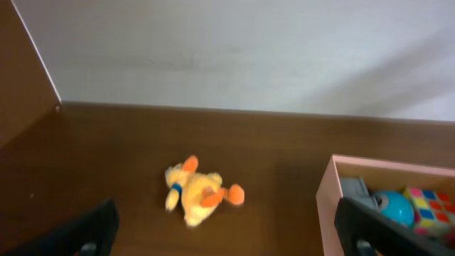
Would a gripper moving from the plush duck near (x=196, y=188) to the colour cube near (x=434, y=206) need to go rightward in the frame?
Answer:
yes
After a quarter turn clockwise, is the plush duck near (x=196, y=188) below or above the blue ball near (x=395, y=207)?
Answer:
above
